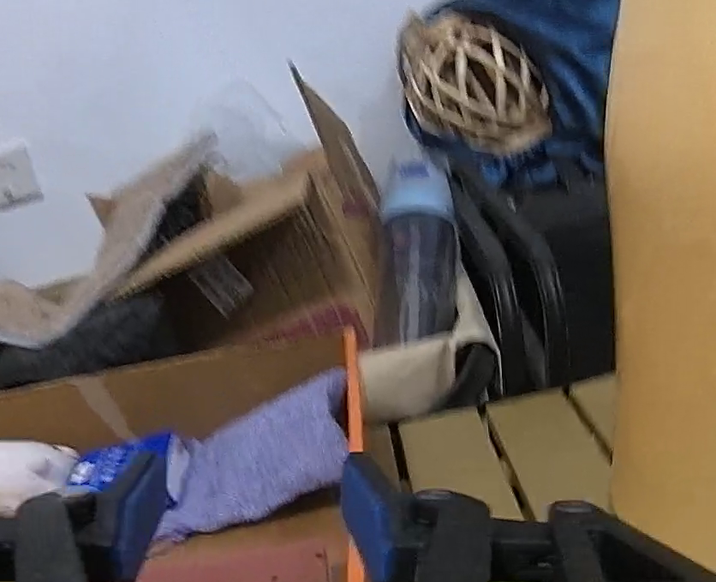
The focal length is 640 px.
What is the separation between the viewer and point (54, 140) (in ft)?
2.896

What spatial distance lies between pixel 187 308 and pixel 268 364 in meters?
0.216

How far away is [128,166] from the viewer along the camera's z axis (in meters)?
0.907

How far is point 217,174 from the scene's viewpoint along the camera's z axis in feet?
2.506

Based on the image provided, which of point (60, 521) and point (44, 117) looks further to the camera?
point (44, 117)

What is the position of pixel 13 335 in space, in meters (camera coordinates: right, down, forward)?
(-0.306, 0.039, 0.509)

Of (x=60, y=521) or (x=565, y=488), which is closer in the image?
(x=60, y=521)

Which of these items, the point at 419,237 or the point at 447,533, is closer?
the point at 447,533

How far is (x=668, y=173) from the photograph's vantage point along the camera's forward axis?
20.2 centimetres

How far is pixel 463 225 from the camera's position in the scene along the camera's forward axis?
53.5cm

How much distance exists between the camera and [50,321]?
0.508 m

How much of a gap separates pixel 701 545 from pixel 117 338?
15.61 inches

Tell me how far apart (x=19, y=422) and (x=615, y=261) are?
397 mm

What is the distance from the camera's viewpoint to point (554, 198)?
2.218 ft

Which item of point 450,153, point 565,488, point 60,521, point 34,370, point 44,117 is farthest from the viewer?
point 44,117

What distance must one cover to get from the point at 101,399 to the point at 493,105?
0.586 metres

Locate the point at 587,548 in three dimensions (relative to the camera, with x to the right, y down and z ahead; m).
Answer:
(0.035, 0.036, 0.084)

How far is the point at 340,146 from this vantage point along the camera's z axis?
2.139ft

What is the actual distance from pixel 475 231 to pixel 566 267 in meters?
0.155

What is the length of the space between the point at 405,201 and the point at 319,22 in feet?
1.432

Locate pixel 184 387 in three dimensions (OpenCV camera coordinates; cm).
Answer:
(-11.2, 6.3, 40.1)

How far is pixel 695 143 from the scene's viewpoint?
190 millimetres

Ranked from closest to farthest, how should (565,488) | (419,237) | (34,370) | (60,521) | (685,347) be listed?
1. (60,521)
2. (685,347)
3. (565,488)
4. (34,370)
5. (419,237)
